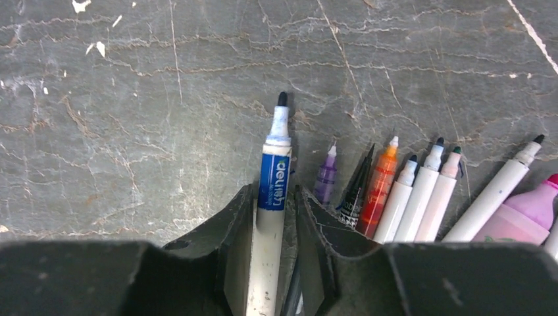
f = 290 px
hey which is further back, the uncapped blue-labelled pen at (274, 174) or pixel (20, 137) -> pixel (20, 137)
Check which of pixel (82, 93) and pixel (495, 27) is farther from the camera. -> pixel (82, 93)
Taking depth into account, what's the distance between the uncapped blue-labelled pen at (274, 174) and pixel (276, 249) in cm? Just the number. -> 3.8
